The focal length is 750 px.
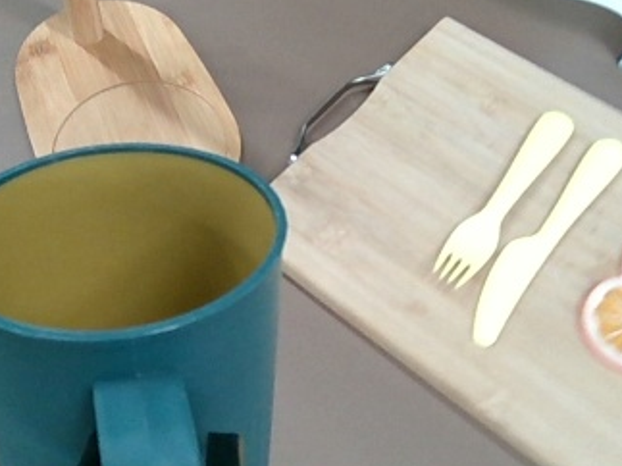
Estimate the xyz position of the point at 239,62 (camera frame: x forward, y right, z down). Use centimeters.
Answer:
(55.6, -5.4, -12.8)

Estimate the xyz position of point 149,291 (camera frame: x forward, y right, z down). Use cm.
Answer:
(21.1, -4.7, 1.7)

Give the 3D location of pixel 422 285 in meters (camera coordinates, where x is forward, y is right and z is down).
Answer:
(0.453, 0.064, 0.031)

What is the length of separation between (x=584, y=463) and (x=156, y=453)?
33.3 centimetres

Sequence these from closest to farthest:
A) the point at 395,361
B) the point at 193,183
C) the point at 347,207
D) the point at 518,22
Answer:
1. the point at 193,183
2. the point at 395,361
3. the point at 347,207
4. the point at 518,22

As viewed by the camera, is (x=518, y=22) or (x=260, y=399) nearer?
(x=260, y=399)

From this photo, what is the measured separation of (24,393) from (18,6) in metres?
0.507

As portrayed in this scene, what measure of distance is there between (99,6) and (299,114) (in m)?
0.182

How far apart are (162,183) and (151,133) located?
0.321 m

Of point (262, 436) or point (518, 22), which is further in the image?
point (518, 22)

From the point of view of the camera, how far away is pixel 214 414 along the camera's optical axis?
16.0 centimetres

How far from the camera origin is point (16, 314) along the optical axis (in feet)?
0.624

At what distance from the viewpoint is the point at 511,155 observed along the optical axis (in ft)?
1.658

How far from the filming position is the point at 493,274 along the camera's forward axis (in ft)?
1.497

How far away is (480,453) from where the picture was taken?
1.387 ft

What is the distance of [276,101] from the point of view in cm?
53.8

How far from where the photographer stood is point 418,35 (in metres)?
0.579

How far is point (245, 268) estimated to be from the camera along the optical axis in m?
0.192

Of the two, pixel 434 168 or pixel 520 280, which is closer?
pixel 520 280

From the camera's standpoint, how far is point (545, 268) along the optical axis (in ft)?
1.523

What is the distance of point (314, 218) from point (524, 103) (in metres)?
0.173

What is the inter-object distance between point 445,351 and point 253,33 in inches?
11.27

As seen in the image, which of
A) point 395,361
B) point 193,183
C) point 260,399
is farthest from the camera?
point 395,361
